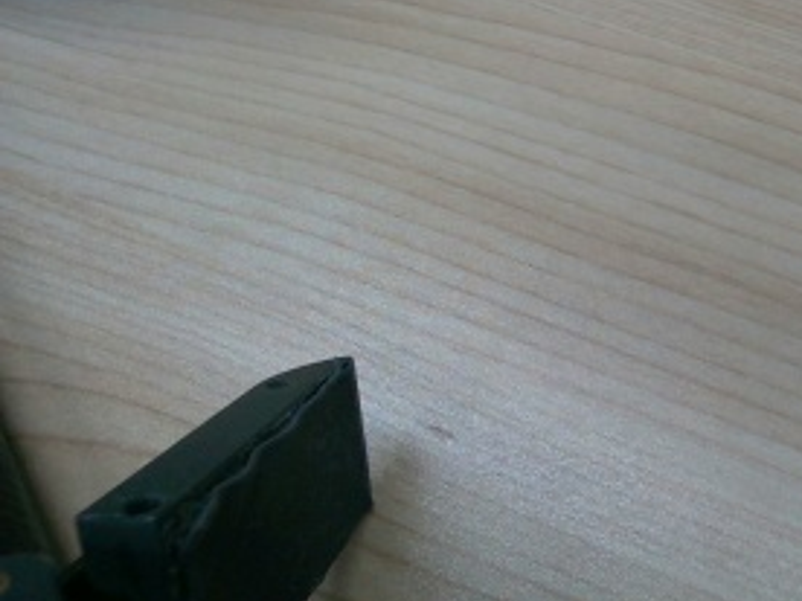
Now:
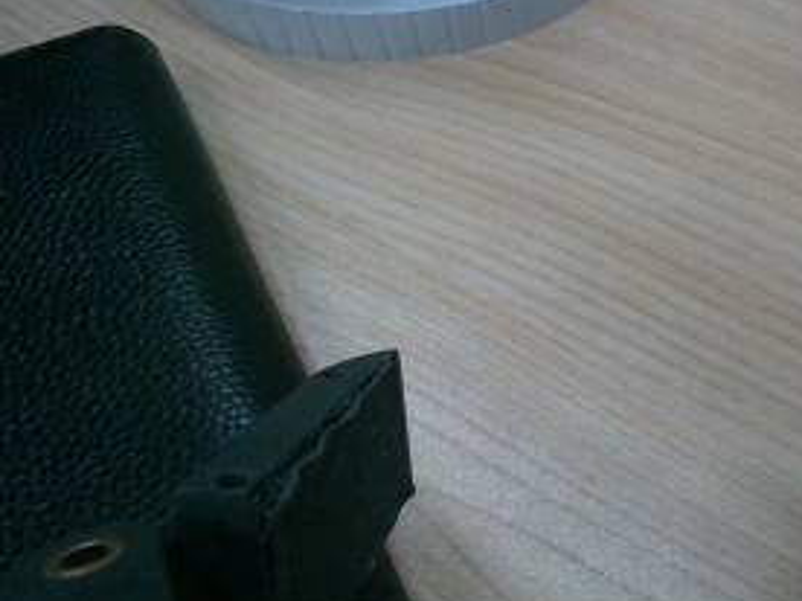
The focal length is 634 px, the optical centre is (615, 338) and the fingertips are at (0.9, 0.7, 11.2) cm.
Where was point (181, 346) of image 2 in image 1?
out of view
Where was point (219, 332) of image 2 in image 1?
out of view
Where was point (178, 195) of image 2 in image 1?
out of view
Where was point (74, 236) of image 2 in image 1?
out of view
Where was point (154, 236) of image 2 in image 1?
out of view
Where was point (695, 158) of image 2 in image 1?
[535, 63]
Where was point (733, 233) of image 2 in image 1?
[583, 153]
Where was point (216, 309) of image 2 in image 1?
out of view
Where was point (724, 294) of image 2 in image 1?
[573, 233]
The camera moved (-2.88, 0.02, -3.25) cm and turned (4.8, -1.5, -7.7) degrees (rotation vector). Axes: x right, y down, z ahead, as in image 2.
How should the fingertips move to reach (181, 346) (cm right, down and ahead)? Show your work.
Match in image 1: out of view, so can't triangulate
Estimated depth ≈ 11.8 cm
Right of the camera = (x − centre x) × depth ÷ focal length = (181 − 615) × 11.8 ÷ 634 = -8.1 cm
Down from the camera = (y − centre y) × depth ÷ focal length = (346 − 338) × 11.8 ÷ 634 = 0.1 cm
Offset = (right, down, depth) − fingertips = (-8.1, 0.1, 11.8) − (0.9, 0.7, 11.2) = (-9.0, -0.6, 0.6) cm
Between the fingers? no
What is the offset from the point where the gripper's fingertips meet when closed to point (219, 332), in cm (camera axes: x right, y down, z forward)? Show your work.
Match in image 1: out of view, so can't triangulate
Estimated depth ≈ 12.0 cm
Right of the camera = (x − centre x) × depth ÷ focal length = (219 − 615) × 12.0 ÷ 634 = -7.5 cm
Down from the camera = (y − centre y) × depth ÷ focal length = (332 − 338) × 12.0 ÷ 634 = -0.1 cm
Offset = (right, down, depth) − fingertips = (-7.5, -0.1, 12.0) − (0.9, 0.7, 11.2) = (-8.4, -0.8, 0.8) cm
Between the fingers? no
